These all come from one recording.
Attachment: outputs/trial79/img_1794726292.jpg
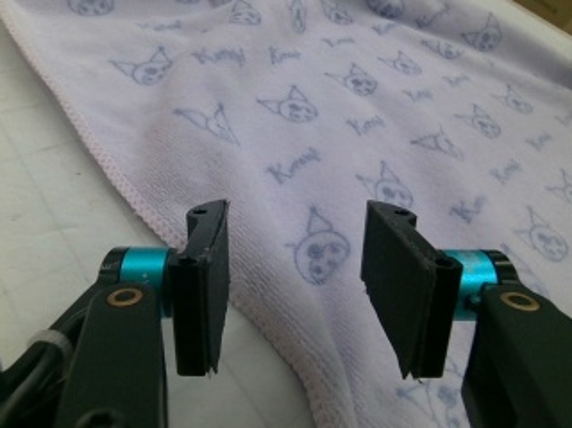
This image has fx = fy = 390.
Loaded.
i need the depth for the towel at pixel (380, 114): 20.6 cm.
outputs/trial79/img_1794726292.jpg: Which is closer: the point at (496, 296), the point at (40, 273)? The point at (496, 296).
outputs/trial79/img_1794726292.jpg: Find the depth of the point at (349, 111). 19.8 cm.
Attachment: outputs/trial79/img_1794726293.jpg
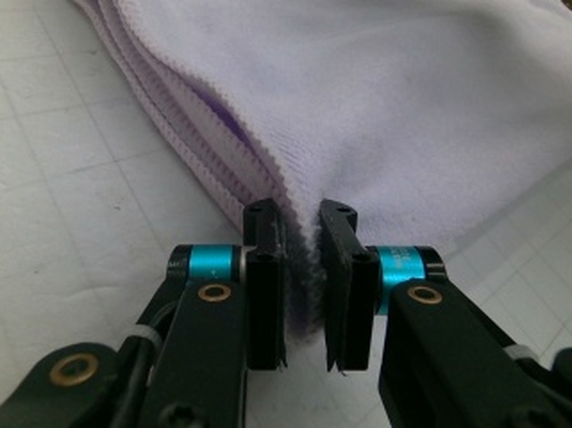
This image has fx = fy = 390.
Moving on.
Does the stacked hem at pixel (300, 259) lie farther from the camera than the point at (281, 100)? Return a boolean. False
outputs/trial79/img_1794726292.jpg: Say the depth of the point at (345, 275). 12.4 cm.
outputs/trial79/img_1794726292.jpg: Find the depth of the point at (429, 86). 24.3 cm.
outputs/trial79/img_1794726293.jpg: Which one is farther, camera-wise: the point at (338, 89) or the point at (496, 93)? The point at (496, 93).
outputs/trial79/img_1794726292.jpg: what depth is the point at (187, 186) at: 12.6 cm.
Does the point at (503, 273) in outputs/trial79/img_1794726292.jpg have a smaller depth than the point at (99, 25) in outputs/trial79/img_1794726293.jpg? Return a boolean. True
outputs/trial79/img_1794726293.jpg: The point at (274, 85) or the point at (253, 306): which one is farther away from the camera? The point at (274, 85).
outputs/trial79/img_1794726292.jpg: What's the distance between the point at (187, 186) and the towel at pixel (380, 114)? 12.1 cm.
